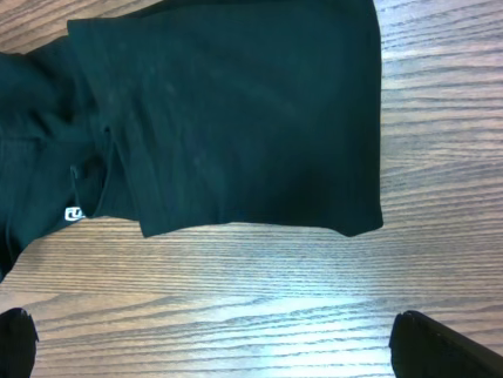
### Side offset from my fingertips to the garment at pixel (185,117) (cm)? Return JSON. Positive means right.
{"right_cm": -1.8}

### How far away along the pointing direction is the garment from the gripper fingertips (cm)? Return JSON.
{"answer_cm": 16.9}

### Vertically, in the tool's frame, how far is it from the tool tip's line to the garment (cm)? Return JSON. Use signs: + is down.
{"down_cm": -1.2}

